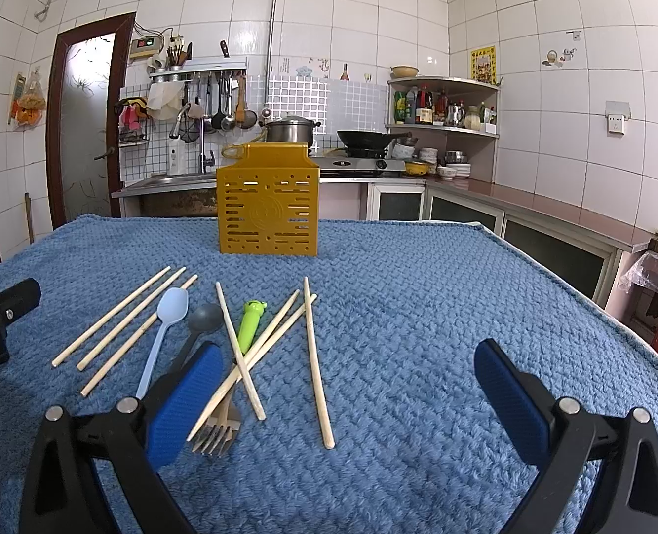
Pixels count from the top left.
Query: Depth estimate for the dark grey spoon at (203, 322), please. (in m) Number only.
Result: 0.266
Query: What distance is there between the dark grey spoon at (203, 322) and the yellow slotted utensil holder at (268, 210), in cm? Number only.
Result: 21.3
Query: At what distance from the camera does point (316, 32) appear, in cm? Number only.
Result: 152.6
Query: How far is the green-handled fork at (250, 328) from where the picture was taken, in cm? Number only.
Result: 26.8
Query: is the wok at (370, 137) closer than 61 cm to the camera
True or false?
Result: False.
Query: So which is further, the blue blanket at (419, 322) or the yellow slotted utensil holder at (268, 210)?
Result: yellow slotted utensil holder
